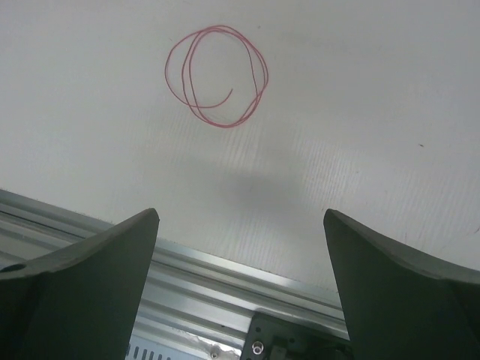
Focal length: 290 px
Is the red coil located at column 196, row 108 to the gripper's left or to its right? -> left
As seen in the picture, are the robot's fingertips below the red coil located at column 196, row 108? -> yes
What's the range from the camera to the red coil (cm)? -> about 33.0 cm
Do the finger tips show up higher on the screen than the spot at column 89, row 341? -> yes
